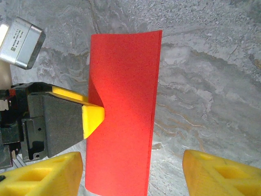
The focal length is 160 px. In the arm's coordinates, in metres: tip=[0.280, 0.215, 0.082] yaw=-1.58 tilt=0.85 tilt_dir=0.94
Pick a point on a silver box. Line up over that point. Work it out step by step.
Silver box: at (20, 40)
Spot straight below the gripper: (183, 137)
Error right in the image: about -0.108 m
Error up in the image: about 0.092 m
Image right, in the arm's axes = (cos(yaw), sin(yaw)) = (cos(-1.58), sin(-1.58)) = (-0.009, -1.000)
Image up, in the arm's axes = (-sin(yaw), cos(yaw)) = (1.000, -0.009)
Move = error right * image right + error up * image up = -0.108 * (-0.009, -1.000) + 0.092 * (1.000, -0.009) = (0.093, 0.107) m
New position = tip + move = (0.280, 0.215) + (0.093, 0.107) = (0.373, 0.322) m
Distance to move = sqrt(0.093^2 + 0.107^2) = 0.142 m
Already lined up (within 0.02 m)? 0.142 >= 0.02, so no
